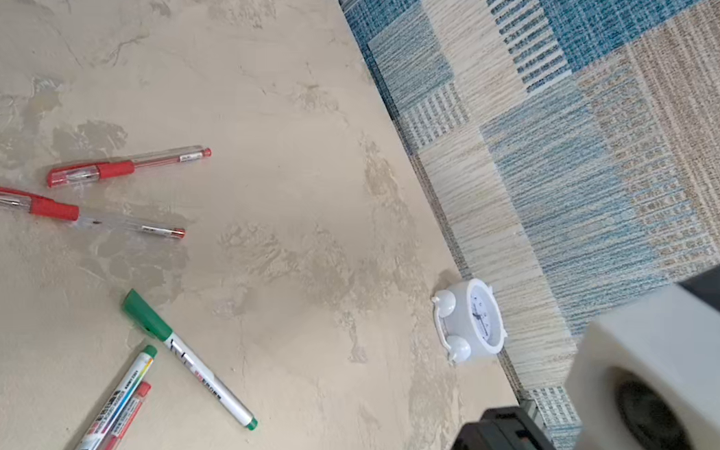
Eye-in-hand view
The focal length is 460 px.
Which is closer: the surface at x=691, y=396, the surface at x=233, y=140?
The surface at x=691, y=396.
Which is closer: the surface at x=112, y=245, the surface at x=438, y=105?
The surface at x=112, y=245.
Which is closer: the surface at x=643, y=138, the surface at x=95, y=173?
The surface at x=95, y=173.
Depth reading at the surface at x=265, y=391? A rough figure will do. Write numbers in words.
Thirty-nine centimetres.
